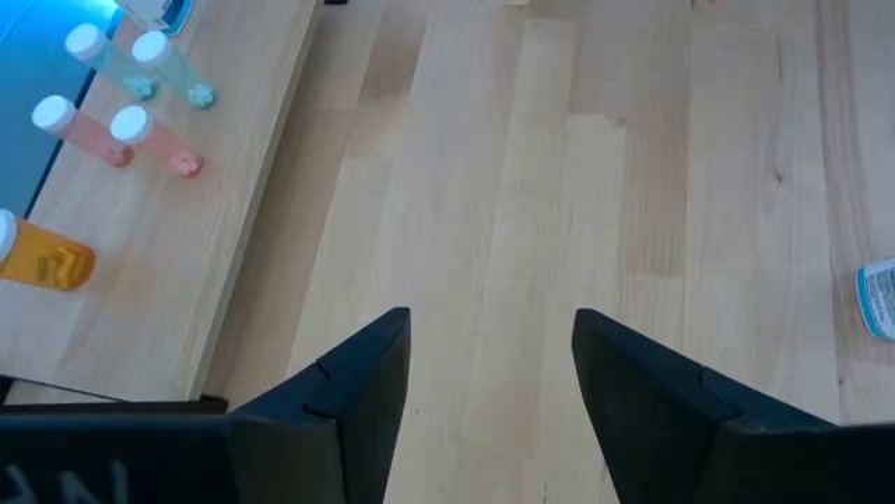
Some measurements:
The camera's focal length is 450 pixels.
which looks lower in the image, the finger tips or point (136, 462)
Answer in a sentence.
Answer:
Point (136, 462) is lower in the image.
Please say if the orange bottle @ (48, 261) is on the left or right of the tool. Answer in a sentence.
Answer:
Aligning the TCP with the orange bottle @ (48, 261) requires a shift to the left.
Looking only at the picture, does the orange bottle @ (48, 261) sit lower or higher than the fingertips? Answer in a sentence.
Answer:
The orange bottle @ (48, 261) is higher in the picture.
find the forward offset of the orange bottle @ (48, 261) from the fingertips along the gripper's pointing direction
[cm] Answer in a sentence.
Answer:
Measured along the approach axis, the fingertips are short of the orange bottle @ (48, 261) by 20.4 cm.
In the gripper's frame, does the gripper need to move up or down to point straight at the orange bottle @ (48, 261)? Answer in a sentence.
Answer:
In the gripper's own frame, the vertical direction toward the orange bottle @ (48, 261) is down.
